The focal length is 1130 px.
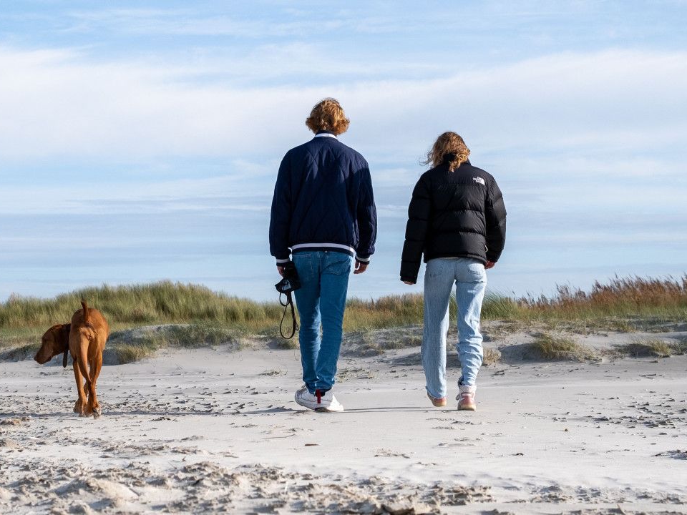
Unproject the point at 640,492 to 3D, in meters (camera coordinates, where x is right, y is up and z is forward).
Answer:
(1.08, -0.86, 4.29)

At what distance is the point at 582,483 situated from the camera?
4404 mm

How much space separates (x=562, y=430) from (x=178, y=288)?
15473 millimetres

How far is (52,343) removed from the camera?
7.05m

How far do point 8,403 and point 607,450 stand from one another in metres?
4.59

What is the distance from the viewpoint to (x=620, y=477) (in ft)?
15.0

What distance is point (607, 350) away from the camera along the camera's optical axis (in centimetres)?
1140

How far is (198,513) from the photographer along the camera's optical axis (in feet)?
12.5

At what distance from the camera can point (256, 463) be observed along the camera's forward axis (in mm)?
4705

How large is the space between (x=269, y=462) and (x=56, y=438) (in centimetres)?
152

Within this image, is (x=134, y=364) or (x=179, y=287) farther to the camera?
(x=179, y=287)

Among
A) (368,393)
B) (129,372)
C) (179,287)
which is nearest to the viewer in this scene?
(368,393)

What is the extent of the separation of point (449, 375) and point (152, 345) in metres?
4.04

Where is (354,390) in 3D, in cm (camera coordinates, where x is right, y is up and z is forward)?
(9, -109, 936)

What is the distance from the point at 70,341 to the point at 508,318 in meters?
7.87

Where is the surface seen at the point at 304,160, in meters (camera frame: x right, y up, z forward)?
(-0.24, 0.60, 6.96)

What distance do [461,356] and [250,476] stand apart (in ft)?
10.5

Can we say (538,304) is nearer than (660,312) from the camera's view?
No

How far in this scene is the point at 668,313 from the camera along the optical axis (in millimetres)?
13532

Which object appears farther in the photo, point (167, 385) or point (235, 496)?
point (167, 385)

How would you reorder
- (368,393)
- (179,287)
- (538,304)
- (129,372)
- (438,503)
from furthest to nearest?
(179,287) > (538,304) > (129,372) > (368,393) > (438,503)

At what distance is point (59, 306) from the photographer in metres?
20.4

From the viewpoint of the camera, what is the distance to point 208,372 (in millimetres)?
11511
